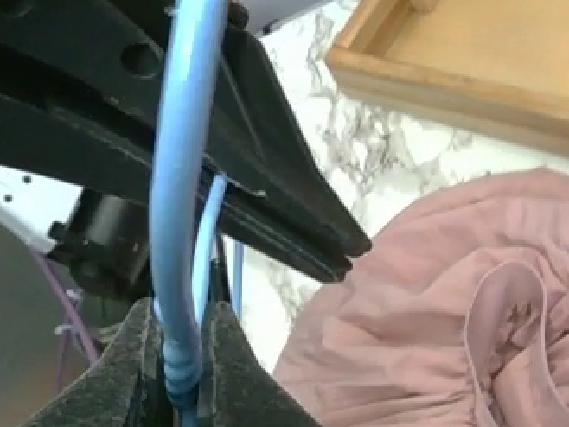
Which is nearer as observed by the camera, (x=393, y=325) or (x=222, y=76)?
(x=222, y=76)

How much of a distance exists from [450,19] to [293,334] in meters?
0.296

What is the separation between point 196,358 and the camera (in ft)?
0.343

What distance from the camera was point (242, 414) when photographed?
0.087 metres

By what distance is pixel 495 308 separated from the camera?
43.6cm

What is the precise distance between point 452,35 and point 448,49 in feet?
0.050

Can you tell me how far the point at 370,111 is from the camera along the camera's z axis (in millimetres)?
642

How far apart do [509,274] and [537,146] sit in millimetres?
149

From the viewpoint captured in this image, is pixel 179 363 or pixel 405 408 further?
pixel 405 408

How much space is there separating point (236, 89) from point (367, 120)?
436 mm

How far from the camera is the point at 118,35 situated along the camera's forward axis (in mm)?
171

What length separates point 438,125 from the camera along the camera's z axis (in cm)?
60.7

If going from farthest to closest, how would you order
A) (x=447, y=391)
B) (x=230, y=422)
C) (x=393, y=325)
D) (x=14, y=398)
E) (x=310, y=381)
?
1. (x=14, y=398)
2. (x=310, y=381)
3. (x=393, y=325)
4. (x=447, y=391)
5. (x=230, y=422)

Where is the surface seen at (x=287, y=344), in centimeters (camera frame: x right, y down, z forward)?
(0.1, 9.8, 56.2)

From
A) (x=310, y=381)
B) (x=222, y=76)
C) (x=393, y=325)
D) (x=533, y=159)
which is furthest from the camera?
(x=533, y=159)

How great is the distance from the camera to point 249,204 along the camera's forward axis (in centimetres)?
19.7

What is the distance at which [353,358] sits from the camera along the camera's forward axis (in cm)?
46.9

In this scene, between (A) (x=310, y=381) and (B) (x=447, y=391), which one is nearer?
(B) (x=447, y=391)

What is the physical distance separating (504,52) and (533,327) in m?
0.255

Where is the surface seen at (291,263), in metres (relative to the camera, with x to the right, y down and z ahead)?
(0.001, 0.014, 0.204)

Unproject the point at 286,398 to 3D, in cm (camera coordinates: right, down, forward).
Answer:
(0.0, 2.3, 9.3)

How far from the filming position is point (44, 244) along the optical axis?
20.16 inches
